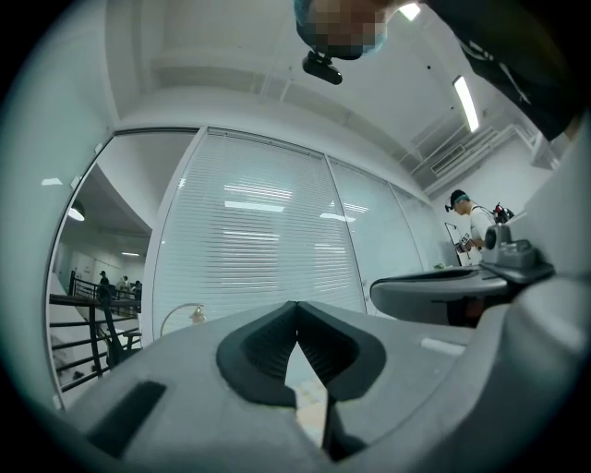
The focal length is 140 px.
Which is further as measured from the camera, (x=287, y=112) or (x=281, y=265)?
(x=287, y=112)

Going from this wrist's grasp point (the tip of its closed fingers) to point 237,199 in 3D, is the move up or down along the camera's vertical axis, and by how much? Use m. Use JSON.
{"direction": "up", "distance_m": 0.252}

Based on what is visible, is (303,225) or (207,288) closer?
(207,288)

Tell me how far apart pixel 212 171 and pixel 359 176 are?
1434mm

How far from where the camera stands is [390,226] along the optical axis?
4.080 feet

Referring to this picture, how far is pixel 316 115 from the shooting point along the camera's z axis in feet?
5.859

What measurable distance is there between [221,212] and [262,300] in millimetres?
490

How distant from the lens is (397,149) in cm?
226.8

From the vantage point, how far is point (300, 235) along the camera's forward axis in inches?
32.01

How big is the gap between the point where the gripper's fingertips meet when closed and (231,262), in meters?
0.590

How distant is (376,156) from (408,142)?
42.54 inches

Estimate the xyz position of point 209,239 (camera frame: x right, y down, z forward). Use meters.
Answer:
(-0.413, 0.028, 0.604)

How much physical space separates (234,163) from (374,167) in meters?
1.801

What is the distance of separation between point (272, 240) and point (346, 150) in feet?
5.250

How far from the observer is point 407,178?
2.386 meters

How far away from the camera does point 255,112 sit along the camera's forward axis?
1197 mm

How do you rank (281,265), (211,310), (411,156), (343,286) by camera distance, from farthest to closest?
(411,156) → (343,286) → (281,265) → (211,310)

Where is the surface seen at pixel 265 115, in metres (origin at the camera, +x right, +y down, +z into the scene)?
(-0.332, -1.308, 1.240)

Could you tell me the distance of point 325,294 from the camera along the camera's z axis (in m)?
0.718

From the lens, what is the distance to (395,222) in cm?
134.1

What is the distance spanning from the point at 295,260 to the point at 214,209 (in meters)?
0.510

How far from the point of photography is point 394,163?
240.0 cm

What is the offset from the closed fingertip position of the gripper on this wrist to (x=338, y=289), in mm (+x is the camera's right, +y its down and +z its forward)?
(238, 269, 644)

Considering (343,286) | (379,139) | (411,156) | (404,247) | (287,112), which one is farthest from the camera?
(411,156)

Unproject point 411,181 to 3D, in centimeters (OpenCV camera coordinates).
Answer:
(256.3, -116.3, 246.5)

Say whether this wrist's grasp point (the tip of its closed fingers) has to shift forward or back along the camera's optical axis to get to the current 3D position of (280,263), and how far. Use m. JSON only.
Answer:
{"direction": "forward", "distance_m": 0.589}

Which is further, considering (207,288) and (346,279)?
(346,279)
